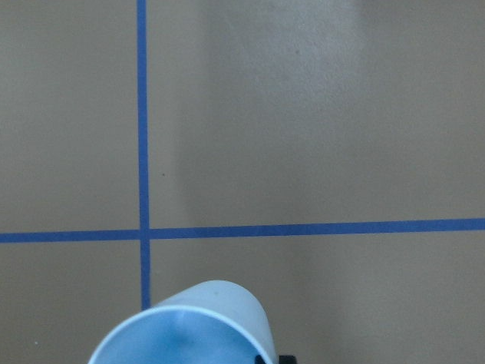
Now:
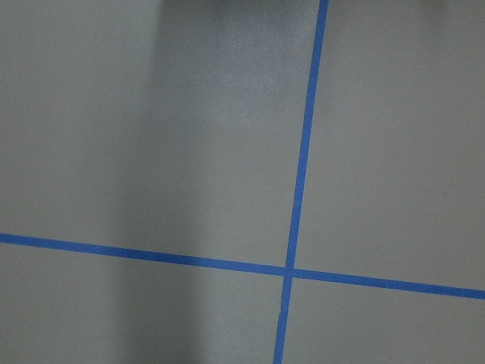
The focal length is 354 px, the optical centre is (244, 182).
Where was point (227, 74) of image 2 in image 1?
out of view
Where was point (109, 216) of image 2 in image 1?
[351, 189]
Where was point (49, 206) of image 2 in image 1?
[280, 190]
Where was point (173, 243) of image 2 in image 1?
[438, 207]
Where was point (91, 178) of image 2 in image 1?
[321, 148]
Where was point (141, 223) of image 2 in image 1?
[392, 191]
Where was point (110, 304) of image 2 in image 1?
[374, 294]
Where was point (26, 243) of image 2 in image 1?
[262, 235]
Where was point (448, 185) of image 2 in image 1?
out of view
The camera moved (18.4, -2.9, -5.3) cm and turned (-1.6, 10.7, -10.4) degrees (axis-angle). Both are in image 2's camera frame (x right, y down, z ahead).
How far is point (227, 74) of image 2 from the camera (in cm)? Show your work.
In image 1: out of view, so can't triangulate
Depth ~ 40.5 cm
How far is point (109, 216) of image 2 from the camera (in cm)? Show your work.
In image 1: (351, 189)
Lens distortion: small
Corrected for the turn = (351, 189) rotated by (1.6, -10.7, 10.4) degrees = (280, 192)
Disparity in x = 280 - 109 = 171 px
Pixels from centre = 280 - 244 = 36 px
Depth = (focal length * move right - pixels from centre * move ahead) / disparity = (354 * 18.4 - 36 * (-5.3)) / 171 = (6513.6 - (-190.8)) / 171 = 6704.4 / 171 = 39.2 cm
